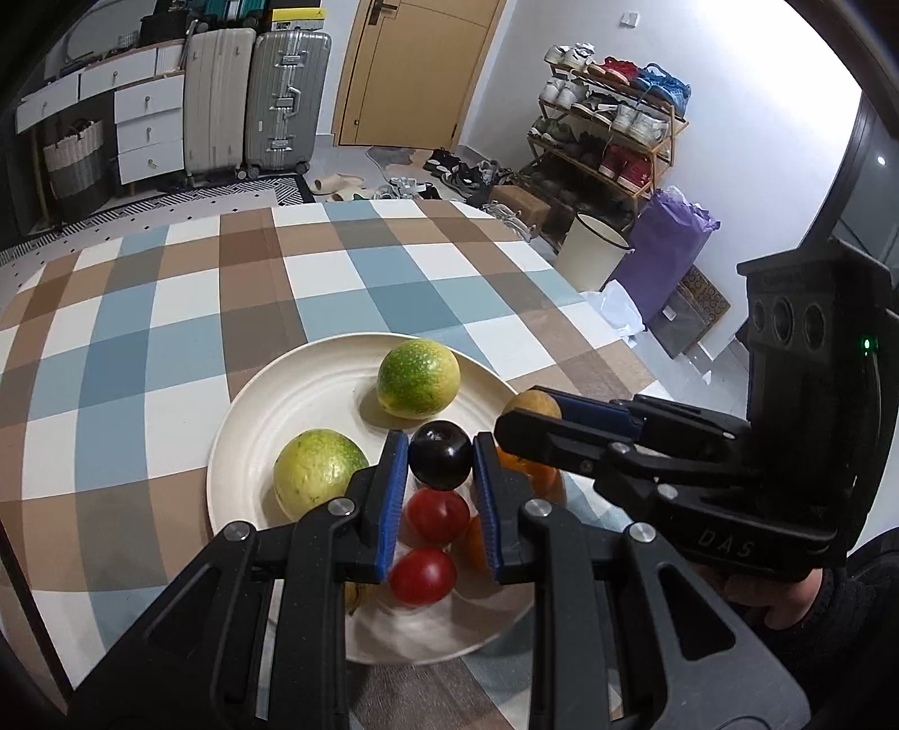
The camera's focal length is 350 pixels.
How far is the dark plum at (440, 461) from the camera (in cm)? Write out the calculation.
Actual size ≈ 2.6 cm
Edge pixels: (440, 420), (440, 491)
Apparent size = 491 - 420 = 71 px
Distance = focal length · actual size / apparent size = 350 · 2.6 / 71 = 12.8 cm
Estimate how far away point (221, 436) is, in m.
0.151
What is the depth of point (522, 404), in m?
0.140
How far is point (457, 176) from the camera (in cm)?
168.7
